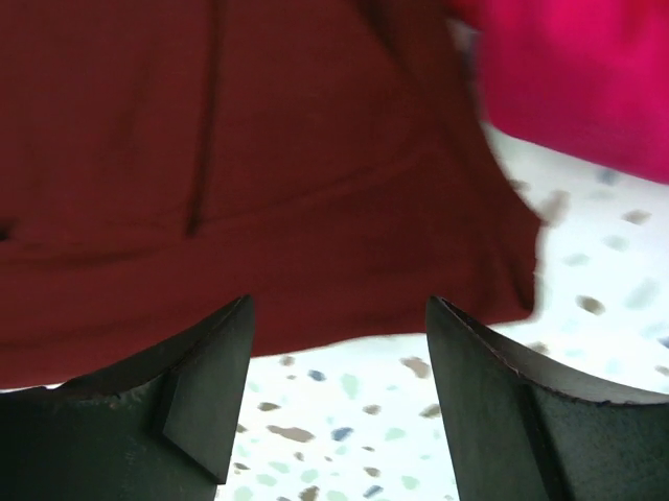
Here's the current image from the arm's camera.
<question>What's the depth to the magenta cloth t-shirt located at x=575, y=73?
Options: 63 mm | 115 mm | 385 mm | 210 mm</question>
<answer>115 mm</answer>
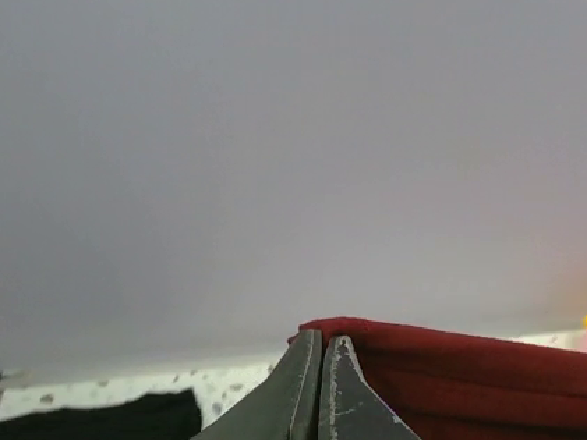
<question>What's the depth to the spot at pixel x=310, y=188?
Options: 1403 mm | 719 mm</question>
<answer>719 mm</answer>
